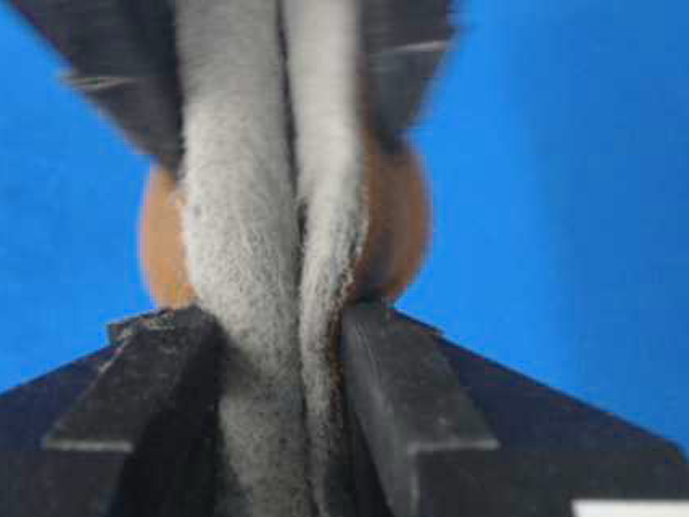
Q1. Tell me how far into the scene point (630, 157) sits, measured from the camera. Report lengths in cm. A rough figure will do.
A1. About 32 cm.

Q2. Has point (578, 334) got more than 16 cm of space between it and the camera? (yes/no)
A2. yes

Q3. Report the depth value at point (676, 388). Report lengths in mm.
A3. Point (676, 388) sits about 302 mm away.

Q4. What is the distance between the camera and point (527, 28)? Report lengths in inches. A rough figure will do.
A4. About 13 in from the camera.

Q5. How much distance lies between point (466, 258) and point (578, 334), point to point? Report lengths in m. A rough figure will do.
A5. They're about 0.04 m apart.

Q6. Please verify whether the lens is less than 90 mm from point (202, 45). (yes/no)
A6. no

